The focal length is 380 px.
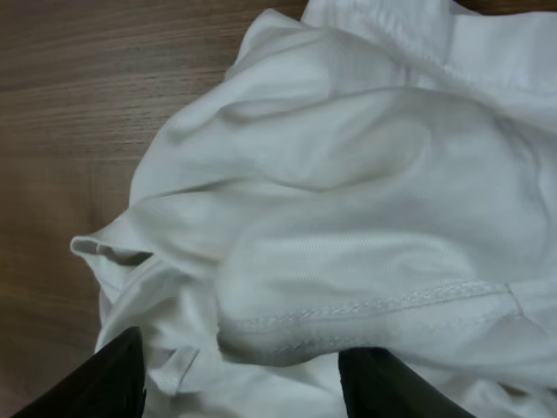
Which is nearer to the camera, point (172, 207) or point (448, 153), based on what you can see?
point (448, 153)

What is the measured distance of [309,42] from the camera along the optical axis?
0.366ft

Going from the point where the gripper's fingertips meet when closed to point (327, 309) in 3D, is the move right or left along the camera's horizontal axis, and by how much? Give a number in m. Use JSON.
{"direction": "right", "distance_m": 0.020}

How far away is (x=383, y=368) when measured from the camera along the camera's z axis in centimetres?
7.2

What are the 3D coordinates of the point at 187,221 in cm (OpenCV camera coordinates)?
(-3.1, 0.4, 12.4)

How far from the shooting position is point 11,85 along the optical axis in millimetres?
224

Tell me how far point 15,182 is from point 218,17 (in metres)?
0.167

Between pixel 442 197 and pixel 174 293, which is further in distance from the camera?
pixel 174 293

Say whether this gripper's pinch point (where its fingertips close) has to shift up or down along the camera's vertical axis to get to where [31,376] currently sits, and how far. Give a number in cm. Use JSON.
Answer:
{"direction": "down", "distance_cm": 7.9}

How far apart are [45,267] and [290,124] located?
202mm

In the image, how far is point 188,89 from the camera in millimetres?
189

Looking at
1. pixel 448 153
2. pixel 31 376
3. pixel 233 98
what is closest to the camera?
pixel 448 153

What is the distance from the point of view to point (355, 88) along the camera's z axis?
112 mm

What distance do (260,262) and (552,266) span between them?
0.261ft

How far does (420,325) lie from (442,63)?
0.087m

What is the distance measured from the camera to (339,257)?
3.84 inches

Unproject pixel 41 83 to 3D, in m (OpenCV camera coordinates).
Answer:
(-0.144, -0.077, 0.217)

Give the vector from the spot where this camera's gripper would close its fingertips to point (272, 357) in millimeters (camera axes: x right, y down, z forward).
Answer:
(5, 6, 8)

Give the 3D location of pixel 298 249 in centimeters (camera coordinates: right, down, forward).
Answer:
(0.5, 1.0, 9.9)

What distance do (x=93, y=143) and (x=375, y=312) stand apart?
0.604ft

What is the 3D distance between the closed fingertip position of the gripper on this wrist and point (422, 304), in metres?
0.045

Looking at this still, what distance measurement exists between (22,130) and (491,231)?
255mm

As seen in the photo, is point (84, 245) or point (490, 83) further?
point (84, 245)

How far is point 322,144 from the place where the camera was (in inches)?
4.26

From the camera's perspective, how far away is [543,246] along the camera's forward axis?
4.13 inches

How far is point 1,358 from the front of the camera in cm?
24.9

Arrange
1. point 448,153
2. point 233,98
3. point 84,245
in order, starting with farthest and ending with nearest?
point 84,245, point 233,98, point 448,153
